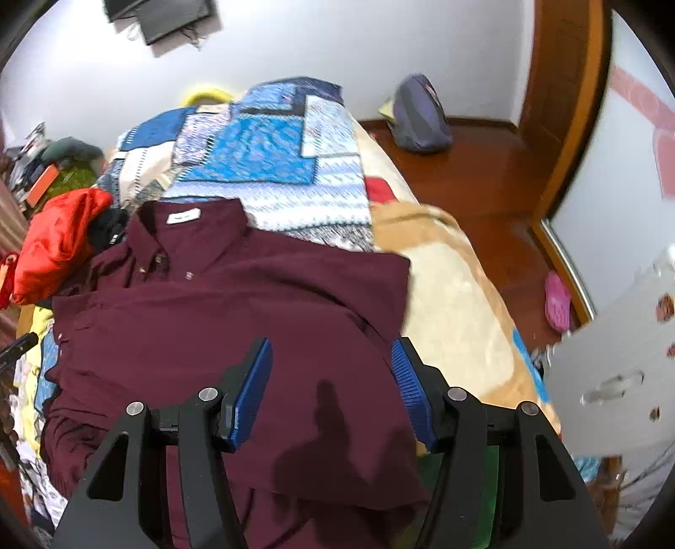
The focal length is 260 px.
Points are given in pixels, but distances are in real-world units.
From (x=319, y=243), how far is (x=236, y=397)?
0.248 meters

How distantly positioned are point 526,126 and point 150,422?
83.76 inches

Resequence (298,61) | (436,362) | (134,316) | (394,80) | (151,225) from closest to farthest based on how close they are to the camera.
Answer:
(436,362)
(134,316)
(151,225)
(298,61)
(394,80)

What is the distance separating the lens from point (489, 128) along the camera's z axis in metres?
1.379

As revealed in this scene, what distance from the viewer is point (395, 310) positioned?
0.229 m

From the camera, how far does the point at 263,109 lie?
1.666 ft

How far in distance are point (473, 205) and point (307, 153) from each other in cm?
85.4

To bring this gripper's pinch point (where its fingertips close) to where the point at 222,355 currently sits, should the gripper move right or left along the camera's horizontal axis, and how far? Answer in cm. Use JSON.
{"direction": "left", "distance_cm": 10.0}

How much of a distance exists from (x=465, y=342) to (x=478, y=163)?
53.29 inches

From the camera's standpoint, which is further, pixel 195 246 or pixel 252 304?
pixel 195 246

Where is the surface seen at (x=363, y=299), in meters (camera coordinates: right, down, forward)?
(0.030, 0.018, 0.233)

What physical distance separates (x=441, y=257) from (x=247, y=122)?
0.497 meters

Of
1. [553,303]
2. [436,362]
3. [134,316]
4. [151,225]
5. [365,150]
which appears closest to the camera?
[436,362]

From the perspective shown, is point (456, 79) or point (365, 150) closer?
point (365, 150)

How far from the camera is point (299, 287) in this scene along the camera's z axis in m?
0.250

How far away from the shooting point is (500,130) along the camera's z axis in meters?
1.367

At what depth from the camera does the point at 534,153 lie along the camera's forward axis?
1.213m

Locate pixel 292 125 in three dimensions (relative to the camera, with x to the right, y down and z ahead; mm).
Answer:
(-82, -343, 504)

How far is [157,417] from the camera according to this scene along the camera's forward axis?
0.062 metres

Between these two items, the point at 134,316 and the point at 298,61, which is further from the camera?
the point at 298,61

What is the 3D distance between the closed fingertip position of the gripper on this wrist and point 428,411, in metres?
0.068

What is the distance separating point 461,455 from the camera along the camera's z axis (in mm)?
47

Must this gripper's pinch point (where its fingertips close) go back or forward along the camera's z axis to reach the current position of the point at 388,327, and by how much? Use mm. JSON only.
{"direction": "forward", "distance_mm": 89}

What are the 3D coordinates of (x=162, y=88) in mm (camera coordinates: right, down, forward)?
(-921, -1049, 915)

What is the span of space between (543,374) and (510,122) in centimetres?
177.2

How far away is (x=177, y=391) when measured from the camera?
0.195 m

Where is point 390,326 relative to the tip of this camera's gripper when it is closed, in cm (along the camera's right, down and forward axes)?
(5.1, 0.4, 9.0)
